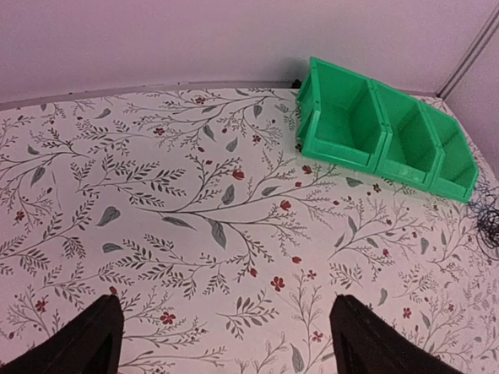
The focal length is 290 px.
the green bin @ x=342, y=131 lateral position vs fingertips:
Right by 201 millimetres
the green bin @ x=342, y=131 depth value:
474 millimetres
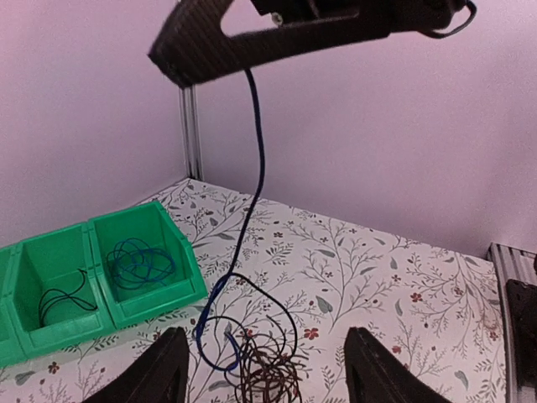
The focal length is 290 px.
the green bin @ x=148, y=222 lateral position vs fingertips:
Left by 188 millimetres
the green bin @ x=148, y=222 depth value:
427 millimetres
